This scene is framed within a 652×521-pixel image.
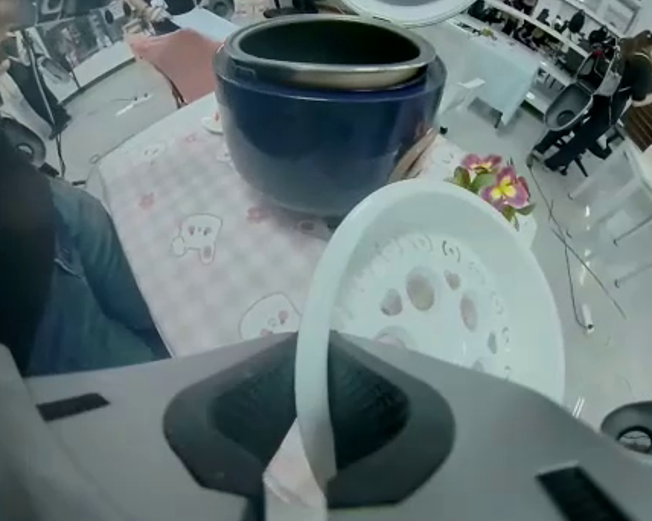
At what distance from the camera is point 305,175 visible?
22.5 centimetres

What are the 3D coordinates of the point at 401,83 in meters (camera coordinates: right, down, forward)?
(0.074, -0.167, 0.174)

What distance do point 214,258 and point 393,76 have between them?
0.32 meters

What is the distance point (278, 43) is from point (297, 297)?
0.37 meters

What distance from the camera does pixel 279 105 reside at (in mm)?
164

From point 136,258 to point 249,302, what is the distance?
194 millimetres

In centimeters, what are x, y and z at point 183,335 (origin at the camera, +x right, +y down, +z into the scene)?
(-18.9, 10.7, 27.9)

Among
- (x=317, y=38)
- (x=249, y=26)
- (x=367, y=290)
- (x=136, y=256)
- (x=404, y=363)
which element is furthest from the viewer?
(x=136, y=256)

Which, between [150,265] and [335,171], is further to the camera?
[150,265]

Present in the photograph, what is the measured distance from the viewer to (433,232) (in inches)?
6.11

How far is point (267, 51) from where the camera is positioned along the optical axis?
232mm

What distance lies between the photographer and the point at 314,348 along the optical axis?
10.8cm

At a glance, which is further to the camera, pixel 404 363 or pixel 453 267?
pixel 453 267

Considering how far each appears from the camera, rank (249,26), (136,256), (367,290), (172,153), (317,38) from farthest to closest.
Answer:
(172,153) > (136,256) > (317,38) > (249,26) > (367,290)

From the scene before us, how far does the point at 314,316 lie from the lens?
11.0 cm

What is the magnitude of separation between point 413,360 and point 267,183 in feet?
0.76

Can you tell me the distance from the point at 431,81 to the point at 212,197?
1.177 ft

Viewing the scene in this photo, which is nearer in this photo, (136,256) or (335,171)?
(335,171)

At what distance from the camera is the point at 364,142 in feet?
0.64

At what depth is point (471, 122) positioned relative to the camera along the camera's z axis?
6.174 ft

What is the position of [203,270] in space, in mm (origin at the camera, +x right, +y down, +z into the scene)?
(-177, 18, 312)

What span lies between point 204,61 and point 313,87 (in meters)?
1.21

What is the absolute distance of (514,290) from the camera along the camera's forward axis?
0.513 ft
